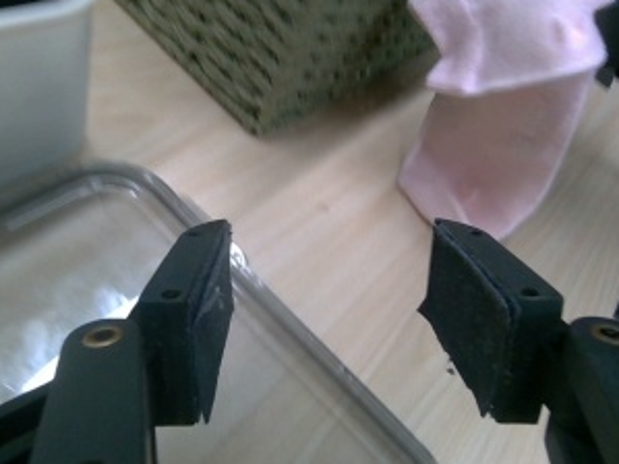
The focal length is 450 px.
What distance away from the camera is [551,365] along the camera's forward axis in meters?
0.071

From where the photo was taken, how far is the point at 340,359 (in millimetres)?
184

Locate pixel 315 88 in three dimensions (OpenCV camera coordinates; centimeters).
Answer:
(0.3, -7.6, 23.7)

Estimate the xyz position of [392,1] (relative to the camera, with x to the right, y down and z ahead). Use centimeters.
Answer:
(4.2, -11.9, 23.1)

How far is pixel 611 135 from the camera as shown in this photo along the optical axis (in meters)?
0.382

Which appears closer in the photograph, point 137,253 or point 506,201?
point 137,253

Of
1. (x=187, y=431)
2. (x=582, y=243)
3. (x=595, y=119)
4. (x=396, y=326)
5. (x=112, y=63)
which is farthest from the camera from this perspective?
(x=595, y=119)

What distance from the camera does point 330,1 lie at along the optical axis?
18.3 cm

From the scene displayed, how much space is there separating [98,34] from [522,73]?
0.206 metres

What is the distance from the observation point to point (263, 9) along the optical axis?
0.612ft

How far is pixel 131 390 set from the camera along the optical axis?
0.057 metres

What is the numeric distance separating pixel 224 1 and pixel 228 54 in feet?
0.078

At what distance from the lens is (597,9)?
167mm

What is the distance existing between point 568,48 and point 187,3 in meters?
0.166

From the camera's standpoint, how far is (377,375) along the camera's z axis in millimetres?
185

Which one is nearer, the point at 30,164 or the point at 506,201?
the point at 30,164

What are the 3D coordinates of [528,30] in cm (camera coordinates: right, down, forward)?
(8.3, -7.7, 17.2)

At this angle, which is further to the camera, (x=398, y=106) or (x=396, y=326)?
(x=398, y=106)

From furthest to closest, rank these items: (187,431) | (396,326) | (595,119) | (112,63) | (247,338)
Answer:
1. (595,119)
2. (112,63)
3. (396,326)
4. (247,338)
5. (187,431)

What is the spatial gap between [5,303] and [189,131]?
111mm

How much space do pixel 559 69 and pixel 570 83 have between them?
0.053 feet

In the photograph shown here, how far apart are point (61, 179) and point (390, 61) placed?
21.1 centimetres

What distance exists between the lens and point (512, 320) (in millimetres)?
69
